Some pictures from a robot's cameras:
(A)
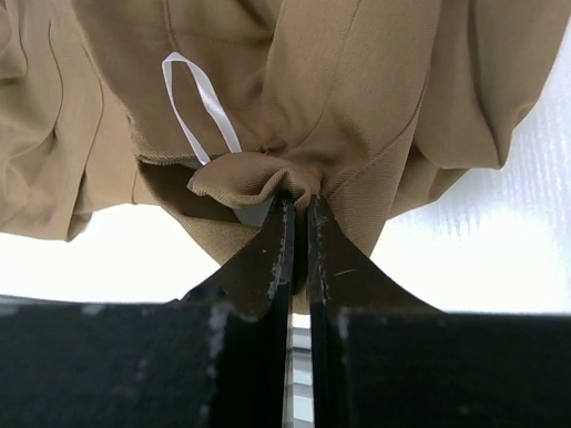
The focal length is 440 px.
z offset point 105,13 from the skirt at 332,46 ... 43mm
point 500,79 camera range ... 199mm
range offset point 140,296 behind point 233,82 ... 126mm
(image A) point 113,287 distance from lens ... 379mm
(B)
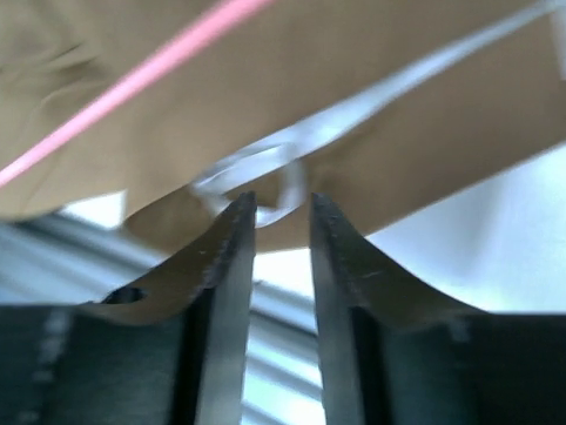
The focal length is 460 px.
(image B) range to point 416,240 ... 194mm
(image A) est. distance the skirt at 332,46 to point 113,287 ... 287mm
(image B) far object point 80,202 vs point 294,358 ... point 80,202
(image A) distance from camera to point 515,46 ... 193mm
